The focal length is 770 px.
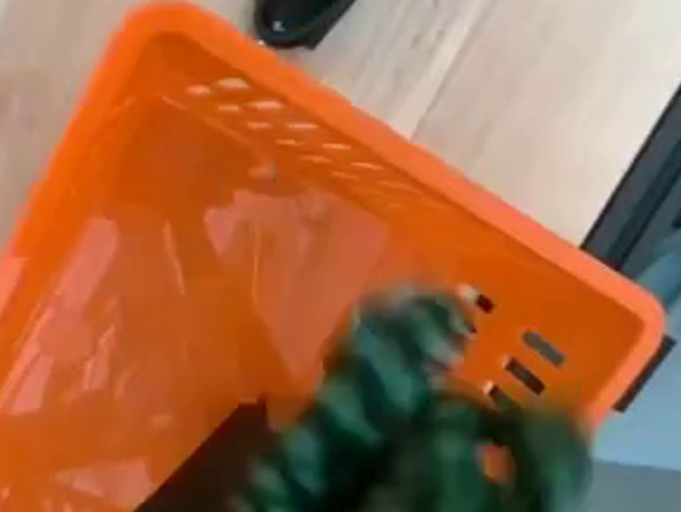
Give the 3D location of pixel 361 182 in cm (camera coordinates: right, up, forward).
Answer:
(0.4, 1.5, 16.2)

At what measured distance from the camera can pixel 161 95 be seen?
0.535 ft

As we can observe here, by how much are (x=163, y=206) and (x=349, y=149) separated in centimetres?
5.7

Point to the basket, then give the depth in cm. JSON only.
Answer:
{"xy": [74, 352], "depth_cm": 17.6}

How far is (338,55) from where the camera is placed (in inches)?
7.16

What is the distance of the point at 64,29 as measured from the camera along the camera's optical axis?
0.159 meters

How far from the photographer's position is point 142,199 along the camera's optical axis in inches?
6.72

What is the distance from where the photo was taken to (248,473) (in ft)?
0.257

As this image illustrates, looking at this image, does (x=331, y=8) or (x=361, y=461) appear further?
(x=331, y=8)

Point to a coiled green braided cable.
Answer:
(418, 468)

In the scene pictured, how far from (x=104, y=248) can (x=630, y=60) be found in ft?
0.464

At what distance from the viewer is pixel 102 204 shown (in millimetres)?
169

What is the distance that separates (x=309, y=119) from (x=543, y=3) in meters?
0.094

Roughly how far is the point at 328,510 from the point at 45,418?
0.127m

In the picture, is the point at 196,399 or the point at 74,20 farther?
the point at 196,399

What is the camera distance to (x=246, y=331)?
0.188 meters

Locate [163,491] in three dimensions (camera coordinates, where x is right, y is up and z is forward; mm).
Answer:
(-18, -24, 74)

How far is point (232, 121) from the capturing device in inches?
6.49
